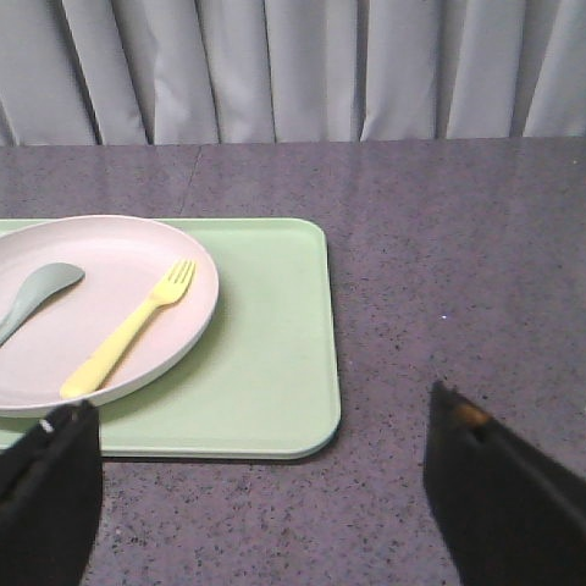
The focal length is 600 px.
What's the along-axis gap between the gripper tips and the grey-green spoon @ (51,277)? 34.9cm
What's the along-axis gap between the gripper tips and the plate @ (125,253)? 39.4cm
how much left or right till im lined up with the plate 11.1cm left
Side offset from my fingertips to the grey-green spoon? 16.1cm left
